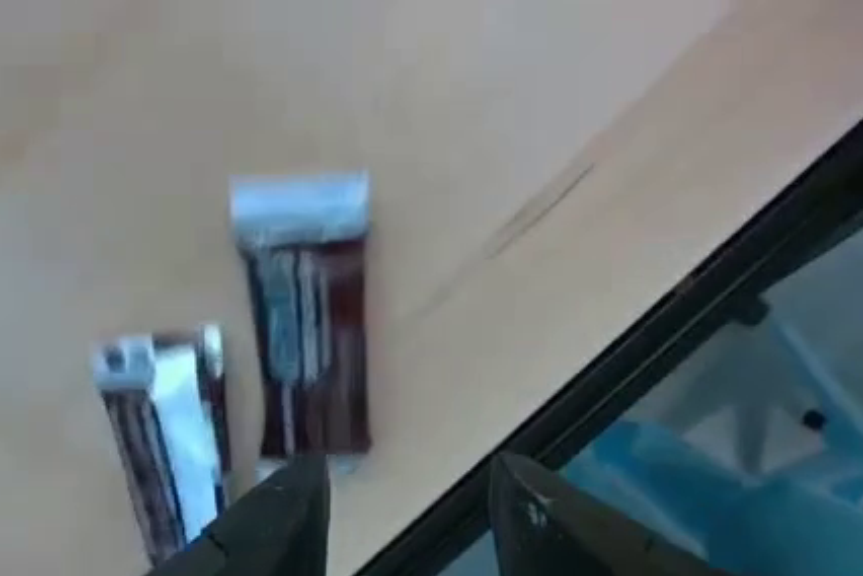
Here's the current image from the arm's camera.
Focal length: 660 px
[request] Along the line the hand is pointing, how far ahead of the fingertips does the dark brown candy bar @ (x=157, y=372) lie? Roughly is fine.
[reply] It's 0.05 m.
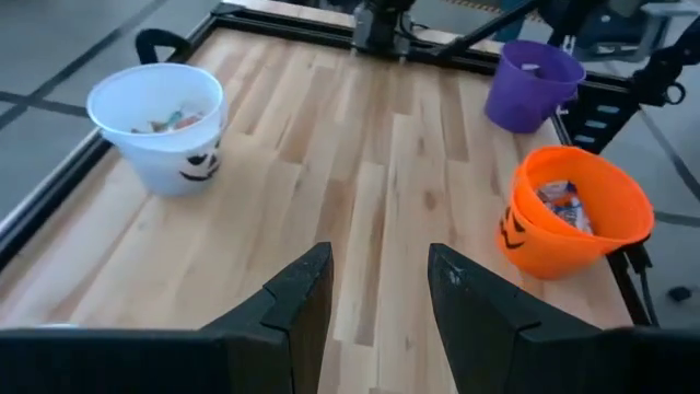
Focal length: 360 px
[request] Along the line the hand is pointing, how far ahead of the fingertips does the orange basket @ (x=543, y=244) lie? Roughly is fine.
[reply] It's 0.26 m.
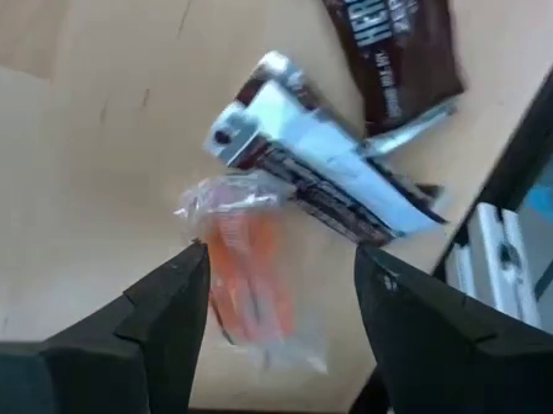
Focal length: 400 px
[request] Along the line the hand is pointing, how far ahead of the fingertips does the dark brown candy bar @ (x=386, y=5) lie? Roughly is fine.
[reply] It's 0.01 m.
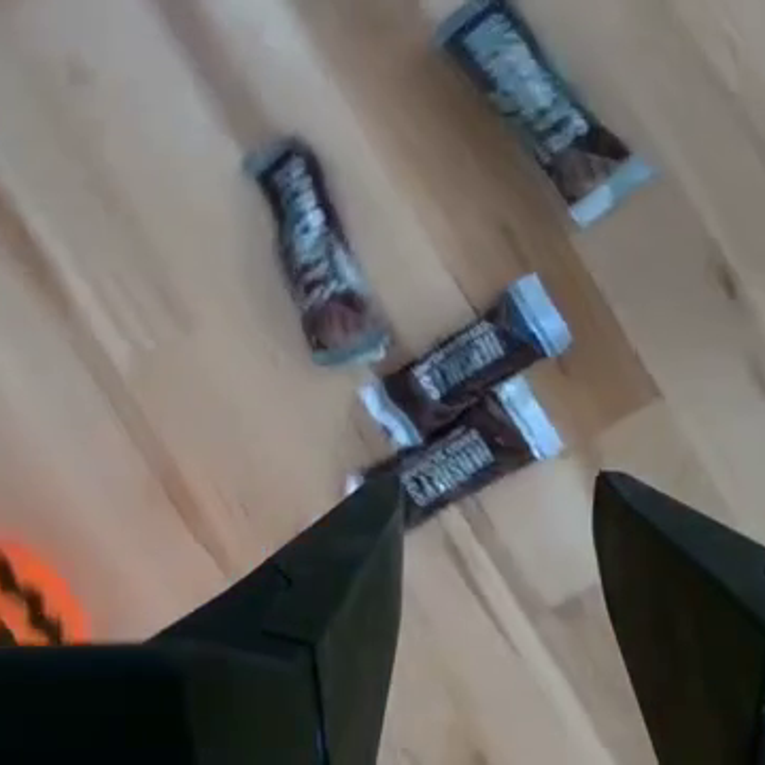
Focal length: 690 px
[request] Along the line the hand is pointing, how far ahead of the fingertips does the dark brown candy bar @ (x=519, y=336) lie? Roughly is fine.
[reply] It's 0.14 m.
